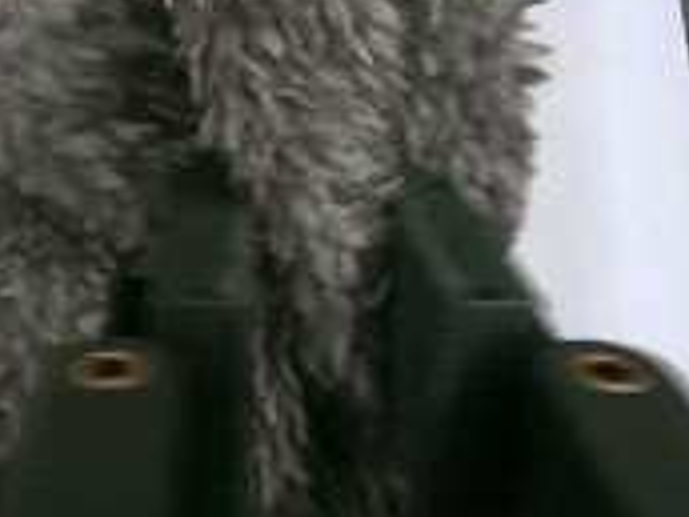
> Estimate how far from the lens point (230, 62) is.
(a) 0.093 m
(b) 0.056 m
a
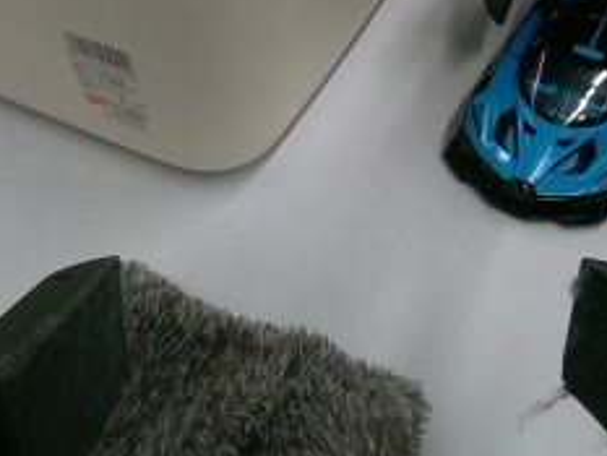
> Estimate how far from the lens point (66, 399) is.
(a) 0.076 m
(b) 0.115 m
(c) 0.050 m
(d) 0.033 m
a
